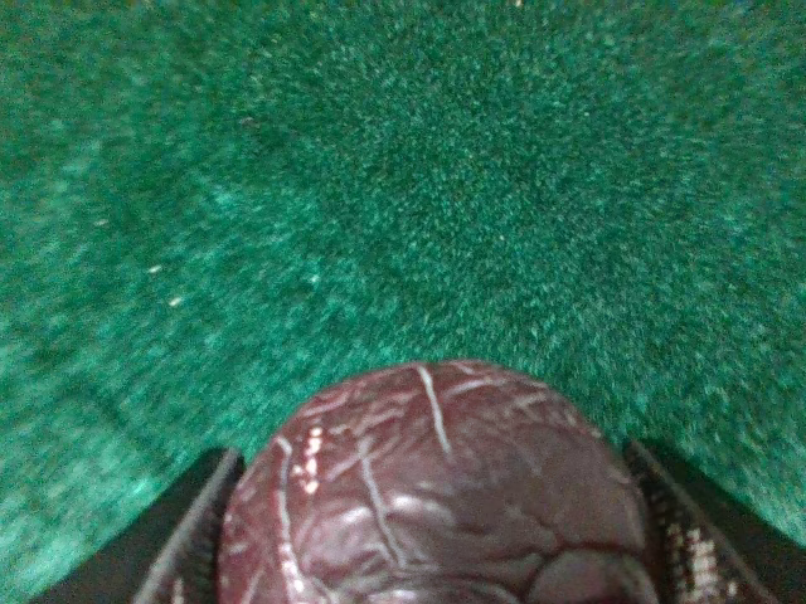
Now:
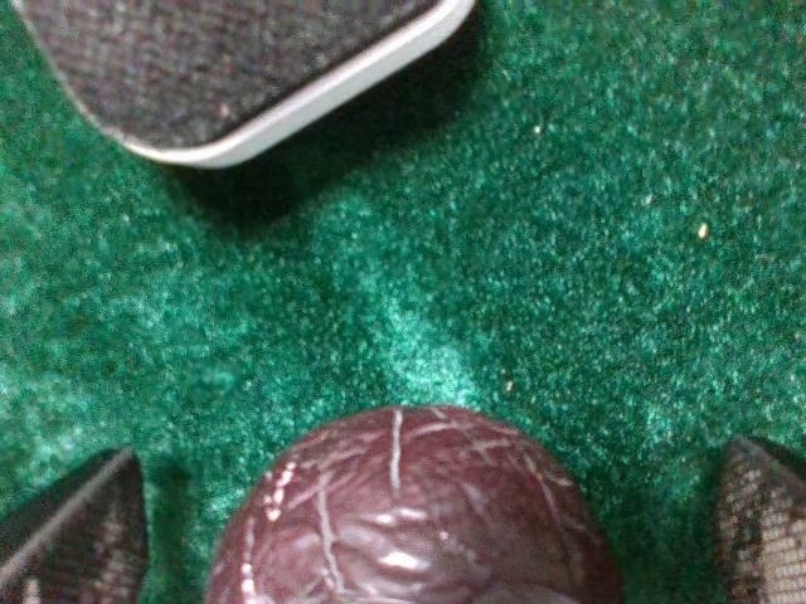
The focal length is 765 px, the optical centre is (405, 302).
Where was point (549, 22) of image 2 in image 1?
out of view
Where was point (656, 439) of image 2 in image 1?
out of view
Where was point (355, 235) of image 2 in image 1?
out of view
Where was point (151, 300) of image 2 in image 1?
out of view
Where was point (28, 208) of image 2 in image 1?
out of view
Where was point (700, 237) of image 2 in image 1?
out of view
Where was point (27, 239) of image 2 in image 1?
out of view
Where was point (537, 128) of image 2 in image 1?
out of view
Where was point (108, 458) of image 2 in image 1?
on the gripper
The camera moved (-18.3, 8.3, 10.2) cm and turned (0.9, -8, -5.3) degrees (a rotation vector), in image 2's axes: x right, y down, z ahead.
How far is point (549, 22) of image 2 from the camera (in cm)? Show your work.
Same point in image 1: out of view, so can't triangulate
Depth ≈ 12.1 cm
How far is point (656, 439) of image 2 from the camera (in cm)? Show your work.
Same point in image 1: out of view, so can't triangulate
Depth ≈ 13.3 cm
